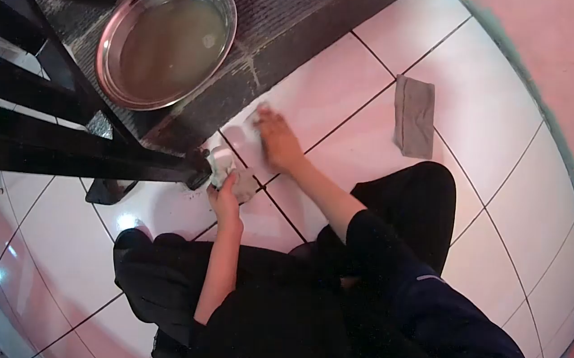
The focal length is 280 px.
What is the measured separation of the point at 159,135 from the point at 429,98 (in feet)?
1.937

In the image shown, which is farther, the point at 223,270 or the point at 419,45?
the point at 419,45

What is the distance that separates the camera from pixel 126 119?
39.8 centimetres

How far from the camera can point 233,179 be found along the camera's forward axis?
0.513 m

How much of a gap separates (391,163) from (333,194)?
21.4 cm

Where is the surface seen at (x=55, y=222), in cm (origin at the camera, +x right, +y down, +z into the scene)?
(-64.8, 14.2, 57.5)

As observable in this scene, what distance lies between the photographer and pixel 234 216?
1.518 feet

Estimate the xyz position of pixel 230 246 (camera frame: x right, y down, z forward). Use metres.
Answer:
(-0.093, 0.113, 0.449)

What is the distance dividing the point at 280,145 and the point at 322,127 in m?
0.112

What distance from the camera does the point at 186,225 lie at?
0.596 m

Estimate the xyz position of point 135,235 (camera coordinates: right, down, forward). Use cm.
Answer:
(-36.1, 14.3, 58.7)

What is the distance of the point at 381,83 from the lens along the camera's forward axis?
58.8 cm

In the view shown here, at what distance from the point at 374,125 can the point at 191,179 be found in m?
0.421

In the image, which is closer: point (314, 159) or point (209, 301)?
point (209, 301)

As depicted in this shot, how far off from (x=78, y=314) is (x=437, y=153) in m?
1.072

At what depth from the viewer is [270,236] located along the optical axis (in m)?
0.586

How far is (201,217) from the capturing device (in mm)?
599

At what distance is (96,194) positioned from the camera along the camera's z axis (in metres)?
0.565

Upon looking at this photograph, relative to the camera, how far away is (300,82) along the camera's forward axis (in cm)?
59.5

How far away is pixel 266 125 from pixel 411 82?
0.360m
